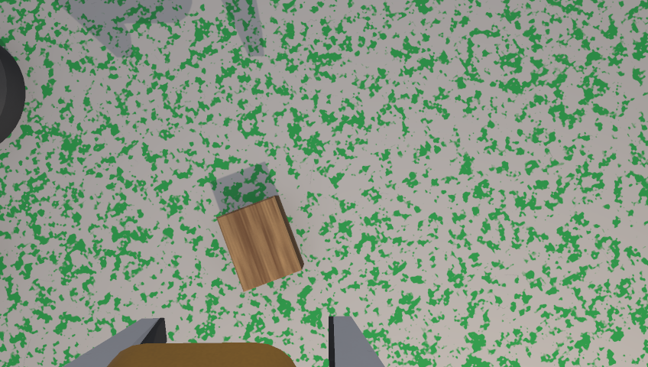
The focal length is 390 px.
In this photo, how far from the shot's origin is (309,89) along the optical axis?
0.29m

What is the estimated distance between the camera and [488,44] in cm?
28.8

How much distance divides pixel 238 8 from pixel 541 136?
0.24m

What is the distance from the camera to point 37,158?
0.29m

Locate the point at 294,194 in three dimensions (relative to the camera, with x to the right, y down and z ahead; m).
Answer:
(-0.022, 0.008, 0.288)

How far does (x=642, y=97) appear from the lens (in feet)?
0.94

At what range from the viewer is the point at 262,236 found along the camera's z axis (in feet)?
0.86

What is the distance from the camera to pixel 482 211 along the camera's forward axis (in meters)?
0.28

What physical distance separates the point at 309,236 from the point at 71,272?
0.580 ft

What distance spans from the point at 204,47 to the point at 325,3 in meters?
0.10

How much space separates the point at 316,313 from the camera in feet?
0.94

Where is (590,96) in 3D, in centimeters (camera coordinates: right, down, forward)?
(19.3, -6.3, 28.6)

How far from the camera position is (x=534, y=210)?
11.20 inches

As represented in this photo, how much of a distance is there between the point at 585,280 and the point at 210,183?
0.28 metres

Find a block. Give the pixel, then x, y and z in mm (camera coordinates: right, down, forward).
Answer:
(260, 242), at (-42, 39, 262)
